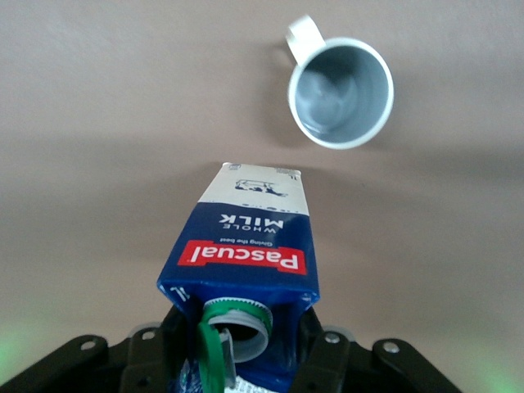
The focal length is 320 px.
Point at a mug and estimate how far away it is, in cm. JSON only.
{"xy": [342, 92], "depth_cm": 33.4}
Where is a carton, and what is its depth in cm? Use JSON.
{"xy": [245, 263], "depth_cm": 14.0}
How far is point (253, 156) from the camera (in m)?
0.364
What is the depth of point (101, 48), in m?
0.331
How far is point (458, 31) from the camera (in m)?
0.317
